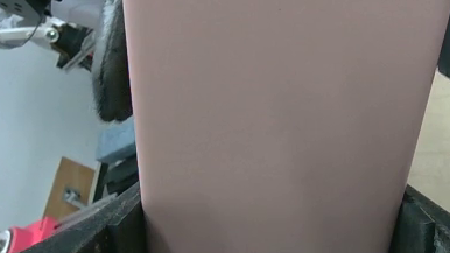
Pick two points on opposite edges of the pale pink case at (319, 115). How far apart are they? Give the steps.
Actual size ≈ 6.5 cm
Endpoints: (134, 115), (422, 115)
Size in the image = 422 - 134 = 288 px
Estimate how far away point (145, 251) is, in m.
0.124
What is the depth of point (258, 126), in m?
0.104
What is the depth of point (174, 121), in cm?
10.3
